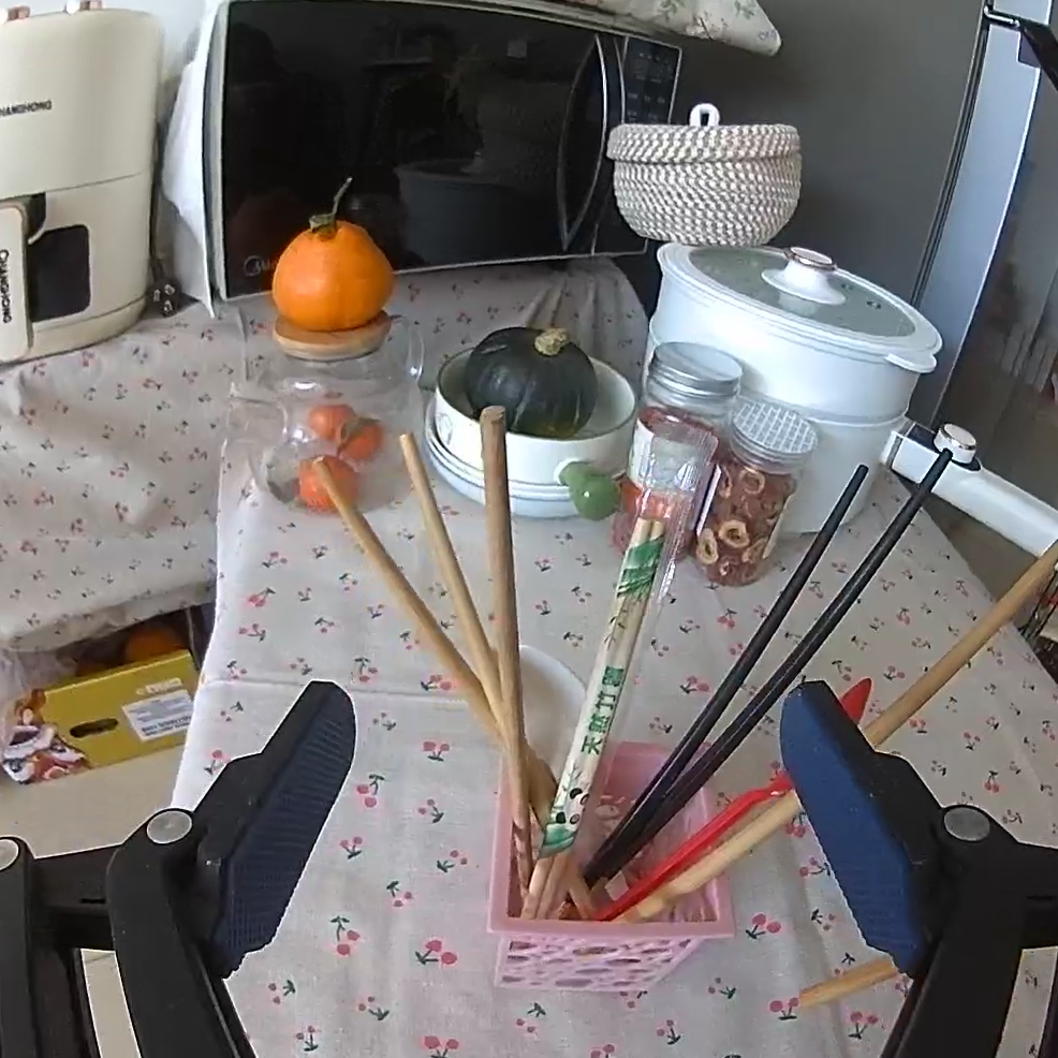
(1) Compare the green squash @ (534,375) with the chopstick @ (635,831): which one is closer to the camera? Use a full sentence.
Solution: Out of the green squash @ (534,375) and the chopstick @ (635,831), closest to the camera is the chopstick.
